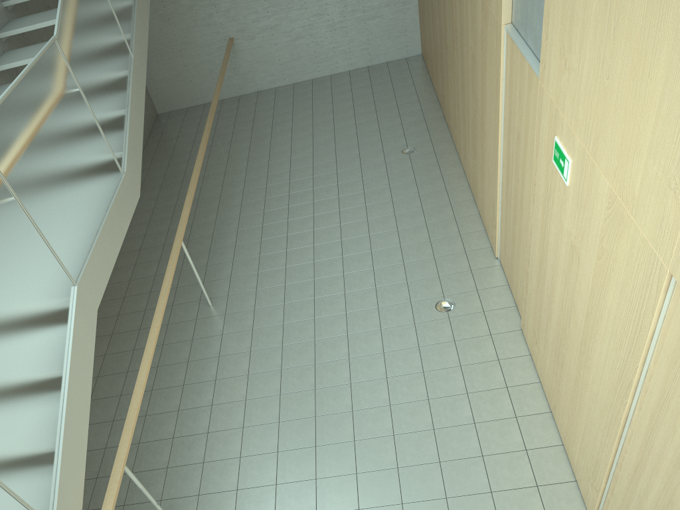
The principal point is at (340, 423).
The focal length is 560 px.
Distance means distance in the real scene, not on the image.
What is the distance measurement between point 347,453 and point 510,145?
2800 millimetres

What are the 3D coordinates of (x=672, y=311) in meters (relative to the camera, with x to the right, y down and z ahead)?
(1.36, -0.46, 2.31)

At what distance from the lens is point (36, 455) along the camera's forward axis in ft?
10.3

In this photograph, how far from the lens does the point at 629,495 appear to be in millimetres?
3086

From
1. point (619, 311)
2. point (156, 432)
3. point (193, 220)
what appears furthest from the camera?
point (193, 220)

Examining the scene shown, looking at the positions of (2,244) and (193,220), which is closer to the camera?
(2,244)

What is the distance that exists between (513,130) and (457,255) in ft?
5.15

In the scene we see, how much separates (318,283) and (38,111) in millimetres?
2969

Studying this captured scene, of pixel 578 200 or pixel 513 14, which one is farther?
pixel 513 14

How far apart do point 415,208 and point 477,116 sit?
1220 millimetres

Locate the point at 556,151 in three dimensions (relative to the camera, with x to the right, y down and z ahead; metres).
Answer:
(1.28, -1.61, 3.32)

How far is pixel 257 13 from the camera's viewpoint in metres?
8.95

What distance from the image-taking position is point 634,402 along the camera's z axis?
9.21ft

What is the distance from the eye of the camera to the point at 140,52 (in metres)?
5.48

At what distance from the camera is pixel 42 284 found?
11.2ft

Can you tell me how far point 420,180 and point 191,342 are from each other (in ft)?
11.4

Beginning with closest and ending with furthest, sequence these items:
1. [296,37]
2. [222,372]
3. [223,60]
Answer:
[222,372]
[223,60]
[296,37]

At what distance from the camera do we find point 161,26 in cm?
903

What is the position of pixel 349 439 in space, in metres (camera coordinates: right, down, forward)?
(0.08, 0.13, 4.61)

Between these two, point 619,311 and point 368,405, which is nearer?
point 619,311

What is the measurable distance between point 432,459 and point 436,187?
3962 mm

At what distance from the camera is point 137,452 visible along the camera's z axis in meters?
4.98

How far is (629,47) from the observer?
7.45 ft
